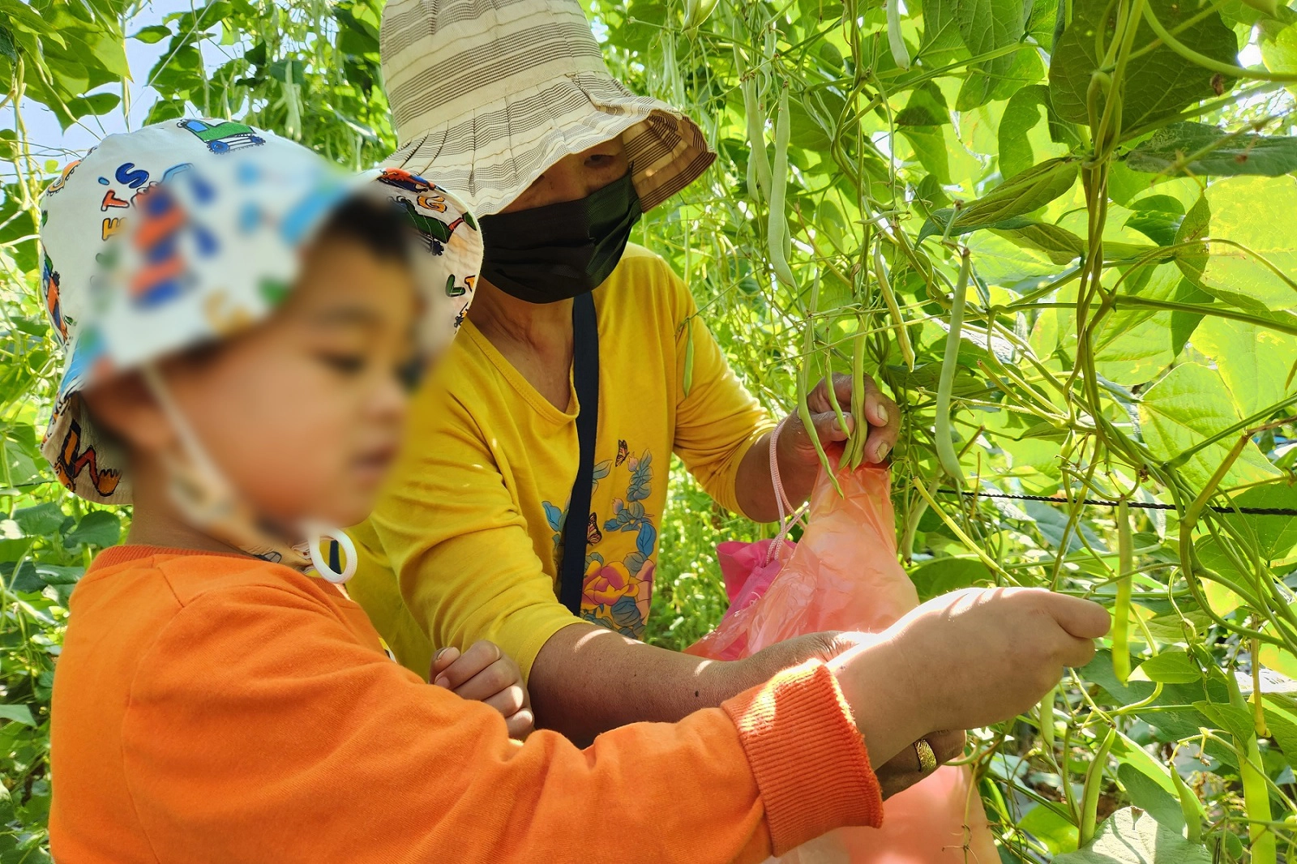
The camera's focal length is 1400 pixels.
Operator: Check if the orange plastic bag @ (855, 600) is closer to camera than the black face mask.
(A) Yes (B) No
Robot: A
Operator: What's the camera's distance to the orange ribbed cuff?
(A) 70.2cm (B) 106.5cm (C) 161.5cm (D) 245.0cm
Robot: A
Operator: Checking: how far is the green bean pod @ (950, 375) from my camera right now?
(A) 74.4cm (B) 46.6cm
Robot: A
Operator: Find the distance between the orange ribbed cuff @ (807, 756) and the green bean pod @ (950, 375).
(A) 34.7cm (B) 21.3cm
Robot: B
